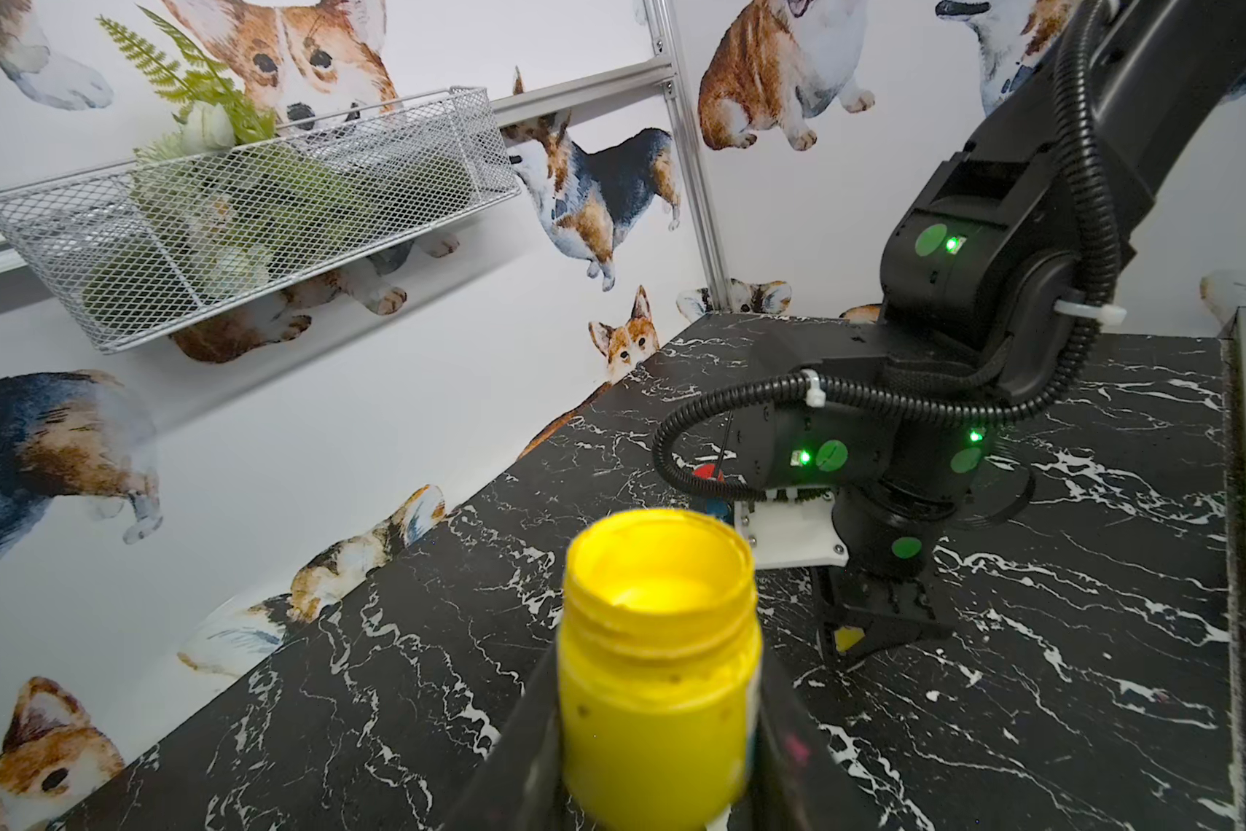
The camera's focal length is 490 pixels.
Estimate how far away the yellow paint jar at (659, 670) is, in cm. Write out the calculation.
Physical size ≈ 2.9 cm
Edges: (559, 670), (758, 670)
Size in pixels = 758 - 559 = 199 px
Depth = focal length * physical size / size in pixels = 490 * 2.9 / 199 = 7.1 cm
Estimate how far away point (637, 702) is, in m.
0.067
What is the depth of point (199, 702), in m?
0.524
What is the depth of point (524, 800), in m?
0.063
